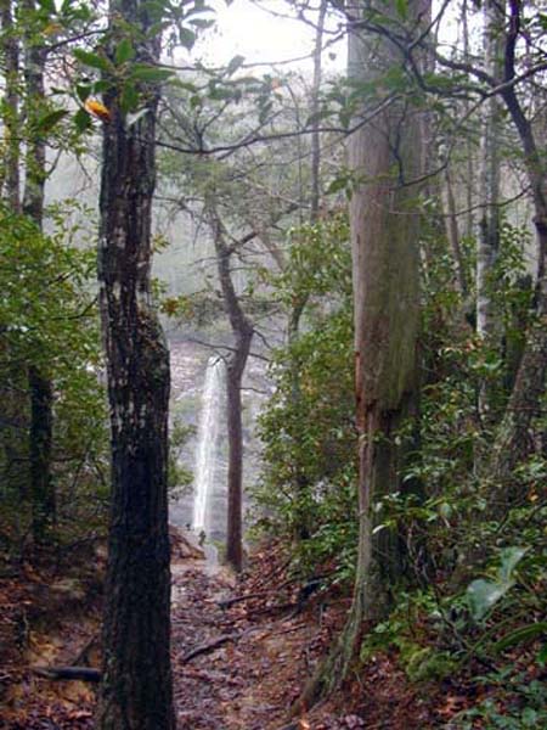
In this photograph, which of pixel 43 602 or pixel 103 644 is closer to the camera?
pixel 103 644

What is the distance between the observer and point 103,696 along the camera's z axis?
4.20 meters

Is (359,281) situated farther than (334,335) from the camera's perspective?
No

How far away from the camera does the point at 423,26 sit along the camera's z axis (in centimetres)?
441

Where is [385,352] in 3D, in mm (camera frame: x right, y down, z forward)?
(762, -87, 4867)

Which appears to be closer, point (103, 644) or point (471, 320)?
point (103, 644)

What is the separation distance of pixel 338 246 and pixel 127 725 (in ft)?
17.8

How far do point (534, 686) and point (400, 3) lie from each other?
2432 mm

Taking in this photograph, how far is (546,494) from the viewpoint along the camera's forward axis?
3.36 metres

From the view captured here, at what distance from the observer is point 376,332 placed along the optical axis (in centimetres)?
490

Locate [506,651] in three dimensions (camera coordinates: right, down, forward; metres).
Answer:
(1.13, 1.39, 3.48)

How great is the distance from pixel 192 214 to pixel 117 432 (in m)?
9.60

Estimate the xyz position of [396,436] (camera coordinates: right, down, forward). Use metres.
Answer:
(0.81, 0.47, 4.72)

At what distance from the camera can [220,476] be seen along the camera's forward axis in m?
28.6

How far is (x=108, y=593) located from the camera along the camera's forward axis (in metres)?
4.21

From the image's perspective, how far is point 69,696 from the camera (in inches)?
210

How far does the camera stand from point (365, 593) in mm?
4730

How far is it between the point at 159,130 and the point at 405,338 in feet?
26.3

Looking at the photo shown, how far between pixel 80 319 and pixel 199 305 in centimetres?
732

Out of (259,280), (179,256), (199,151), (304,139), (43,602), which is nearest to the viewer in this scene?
(199,151)

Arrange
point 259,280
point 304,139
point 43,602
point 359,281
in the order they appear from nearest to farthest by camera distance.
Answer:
point 359,281 < point 43,602 < point 259,280 < point 304,139

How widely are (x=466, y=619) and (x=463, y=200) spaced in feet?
36.7

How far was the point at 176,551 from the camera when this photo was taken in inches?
547
